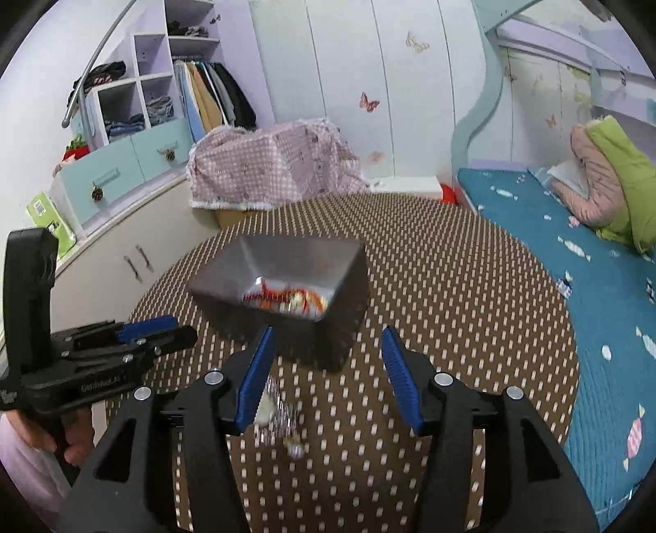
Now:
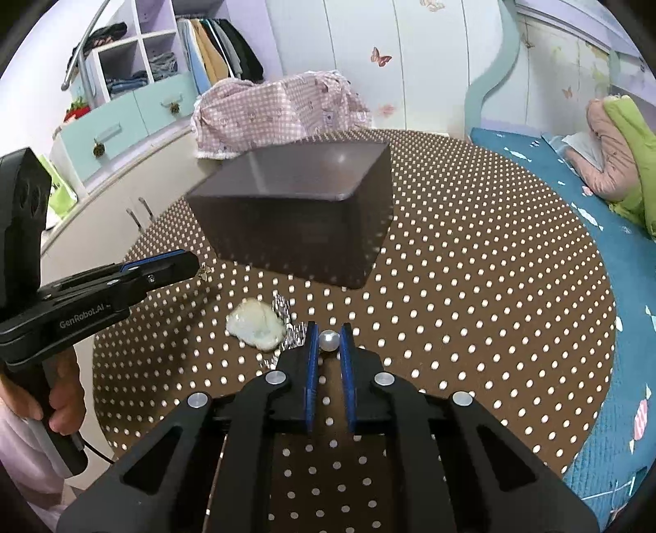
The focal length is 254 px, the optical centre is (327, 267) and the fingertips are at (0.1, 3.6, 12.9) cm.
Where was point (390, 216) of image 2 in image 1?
[367, 302]
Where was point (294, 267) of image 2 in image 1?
[283, 350]
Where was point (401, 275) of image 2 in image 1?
[372, 360]
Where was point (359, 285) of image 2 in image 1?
[337, 369]
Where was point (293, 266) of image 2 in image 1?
[282, 349]
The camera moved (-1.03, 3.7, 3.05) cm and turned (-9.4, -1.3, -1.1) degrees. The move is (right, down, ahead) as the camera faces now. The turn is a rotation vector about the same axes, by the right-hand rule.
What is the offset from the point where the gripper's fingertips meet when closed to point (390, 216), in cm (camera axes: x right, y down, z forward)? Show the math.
In image 1: (367, 302)
Lens distortion: small
With the camera's turn undone = (367, 302) rotated by (9.4, 1.3, 1.1) degrees = (372, 261)
Shift in y = 261 - 216 = 45 px
Pixels from centre = 261 - 267 = -6 px
Depth = (focal length * move down - pixels from centre * move ahead) / shift = (254 * 3.7 - (-6) * 3.05) / 45 = (939.8 - (-18.3)) / 45 = 958.1 / 45 = 21.3 cm
Right of the camera ~ 5.4 cm
Down from the camera ~ -4.4 cm
From the fingertips = (right, down, depth) - fingertips = (5.4, -4.4, 21.3) - (0.1, 3.6, 12.9) = (5.3, -8.0, 8.4) cm
Would closing now pinch that exact spot? no
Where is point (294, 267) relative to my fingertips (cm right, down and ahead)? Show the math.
In image 1: (283, 350)
Lens distortion: too large to triangulate
Estimated depth ~ 17.6 cm
Right of the camera = (x - centre x) * depth / focal length = (294 - 327) * 17.6 / 254 = -2.3 cm
Down from the camera = (y - centre y) * depth / focal length = (267 - 267) * 17.6 / 254 = 0.0 cm
From the fingertips = (right, down, depth) - fingertips = (-2.3, 0.0, 17.6) - (0.1, 3.6, 12.9) = (-2.4, -3.6, 4.7) cm
Would closing now pinch that exact spot? no
